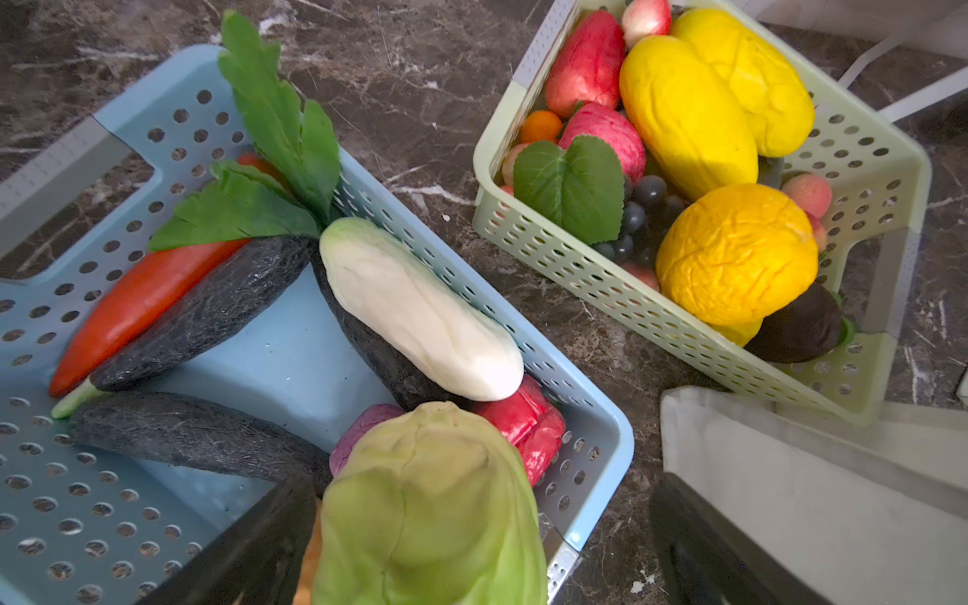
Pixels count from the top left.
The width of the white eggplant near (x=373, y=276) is 1.6 inches.
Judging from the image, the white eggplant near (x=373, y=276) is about 5.0 inches long.
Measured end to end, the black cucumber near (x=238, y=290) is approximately 5.4 inches.
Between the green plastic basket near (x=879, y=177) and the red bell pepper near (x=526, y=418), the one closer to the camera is the red bell pepper.
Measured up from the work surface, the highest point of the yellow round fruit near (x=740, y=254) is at 5.0 inches.
